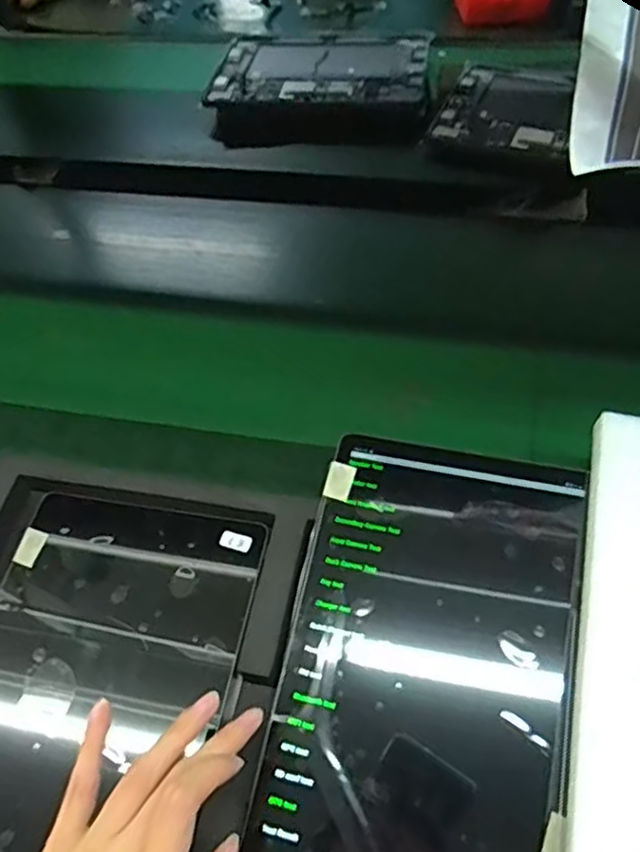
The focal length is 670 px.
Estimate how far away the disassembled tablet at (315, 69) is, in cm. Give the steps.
Endpoints: (214, 73), (427, 76)
Actual size: about 26.2 cm
Size in pixels = sqrt((427 - 214)^2 + (76 - 73)^2) = 213 px
Distance = focal length * actual size / size in pixels = 670 * 26.2 / 213 = 82.4 cm
